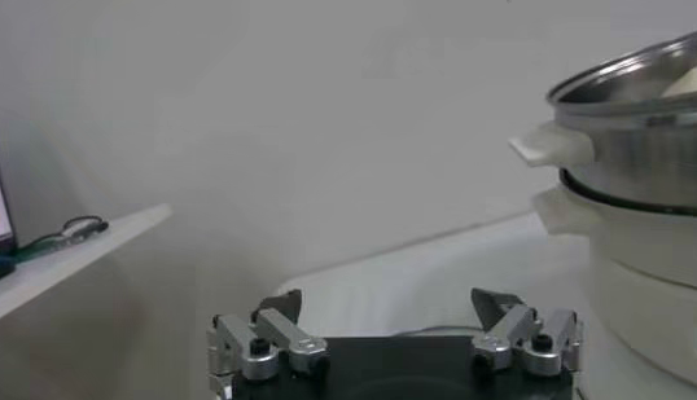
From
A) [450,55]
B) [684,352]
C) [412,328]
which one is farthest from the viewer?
[450,55]

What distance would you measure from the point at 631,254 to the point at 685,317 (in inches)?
2.02

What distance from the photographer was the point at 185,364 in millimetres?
861

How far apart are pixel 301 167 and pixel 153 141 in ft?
0.834

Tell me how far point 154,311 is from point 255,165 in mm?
367

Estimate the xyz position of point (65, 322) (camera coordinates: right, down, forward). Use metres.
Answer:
(-0.563, 0.244, 0.864)

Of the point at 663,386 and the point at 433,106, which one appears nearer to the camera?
the point at 663,386

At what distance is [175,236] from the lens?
30.55 inches

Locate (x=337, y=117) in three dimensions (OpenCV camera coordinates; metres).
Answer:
(-0.017, -0.132, 0.677)

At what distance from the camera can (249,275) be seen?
30.82 inches

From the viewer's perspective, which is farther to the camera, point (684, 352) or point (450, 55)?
point (450, 55)

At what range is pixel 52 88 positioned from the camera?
719 mm

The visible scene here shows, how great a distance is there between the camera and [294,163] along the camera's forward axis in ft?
2.327

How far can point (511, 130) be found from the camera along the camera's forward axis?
0.652 metres

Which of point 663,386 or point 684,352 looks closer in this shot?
point 684,352

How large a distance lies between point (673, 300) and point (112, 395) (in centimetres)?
101.2

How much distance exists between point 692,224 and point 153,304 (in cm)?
84.2

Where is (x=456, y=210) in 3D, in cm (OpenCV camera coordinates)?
(18.0, 1.7, 70.1)

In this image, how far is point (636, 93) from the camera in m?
0.418

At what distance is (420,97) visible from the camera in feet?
2.142

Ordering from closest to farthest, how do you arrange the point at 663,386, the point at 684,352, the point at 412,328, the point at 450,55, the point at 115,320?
the point at 684,352, the point at 663,386, the point at 412,328, the point at 450,55, the point at 115,320

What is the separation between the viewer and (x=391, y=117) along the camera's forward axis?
667mm

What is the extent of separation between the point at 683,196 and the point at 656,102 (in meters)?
0.059
